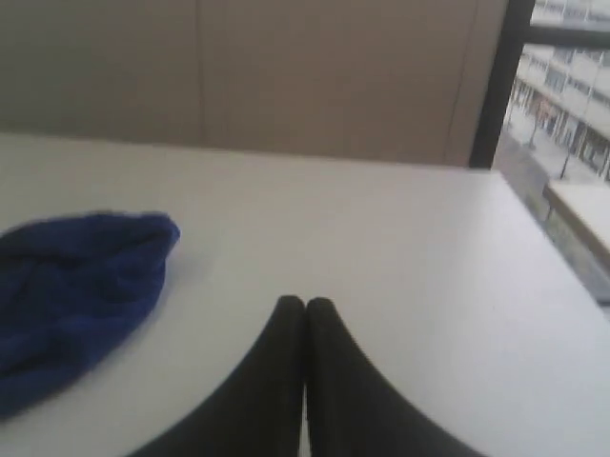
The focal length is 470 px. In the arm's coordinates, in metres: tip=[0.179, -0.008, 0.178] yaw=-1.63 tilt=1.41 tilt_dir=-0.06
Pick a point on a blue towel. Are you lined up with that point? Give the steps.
Blue towel: pixel (76, 285)
Where the gripper would land if lowered straight down: below the picture
Error right in the picture ≈ -0.182 m
Error up in the picture ≈ 0.225 m
Picture right, in the arm's axes = (cos(yaw), sin(yaw)) = (cos(-1.63), sin(-1.63)) = (-0.059, -0.998)
Picture up, in the arm's axes = (-sin(yaw), cos(yaw)) = (0.998, -0.059)
Move = error right × picture right + error up × picture up = -0.182 × (-0.059, -0.998) + 0.225 × (0.998, -0.059) = (0.235, 0.168) m
Goal = tip + move = (0.179, -0.008) + (0.235, 0.168) = (0.414, 0.160) m
Length of the move = √(0.235² + 0.168²) = 0.289 m
Lined up (within 0.02 m)? 0.289 ≥ 0.02, so no
